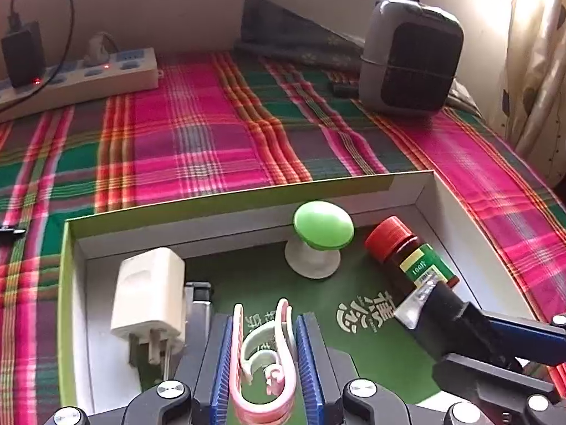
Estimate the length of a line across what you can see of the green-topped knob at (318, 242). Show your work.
Actual size ≈ 4.4 cm
Edges: (309, 277), (329, 203)
Apparent size = √((329 - 309)² + (277 - 203)²) = 77 px
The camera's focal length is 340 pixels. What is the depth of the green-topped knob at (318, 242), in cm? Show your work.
Distance = focal length · actual size / apparent size = 340 · 4.4 / 77 = 19.4 cm
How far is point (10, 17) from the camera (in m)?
0.239
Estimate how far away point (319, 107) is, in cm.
34.6
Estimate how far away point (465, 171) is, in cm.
30.5
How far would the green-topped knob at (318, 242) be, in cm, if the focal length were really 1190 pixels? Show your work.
Distance = focal length · actual size / apparent size = 1190 · 4.4 / 77 = 68.0 cm
